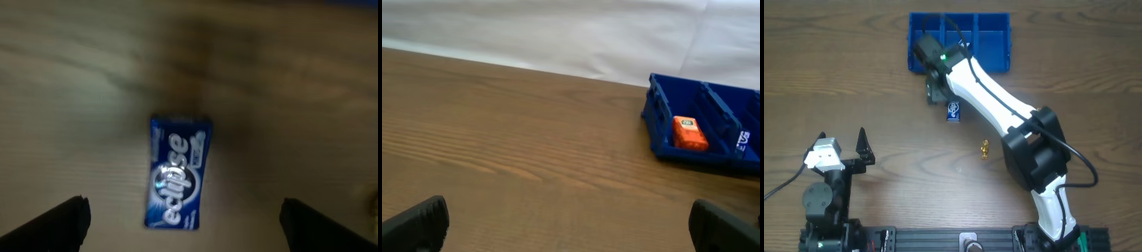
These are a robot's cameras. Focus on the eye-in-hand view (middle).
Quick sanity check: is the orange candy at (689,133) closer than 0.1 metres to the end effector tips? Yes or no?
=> No.
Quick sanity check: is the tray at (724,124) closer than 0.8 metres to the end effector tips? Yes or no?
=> Yes.
